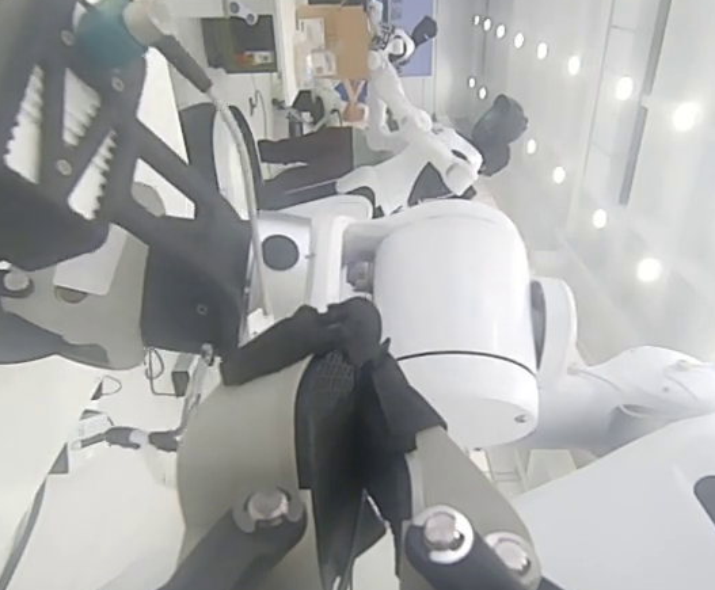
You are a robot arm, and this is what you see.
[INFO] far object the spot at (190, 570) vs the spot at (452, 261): the spot at (452, 261)
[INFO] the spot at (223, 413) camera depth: 10.9cm
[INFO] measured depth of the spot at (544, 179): 674.1cm
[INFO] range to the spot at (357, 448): 12.0cm
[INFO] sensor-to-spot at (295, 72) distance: 220.9cm
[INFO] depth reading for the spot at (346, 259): 28.0cm
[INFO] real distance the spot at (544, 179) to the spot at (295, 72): 508.1cm
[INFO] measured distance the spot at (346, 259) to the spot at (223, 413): 17.5cm
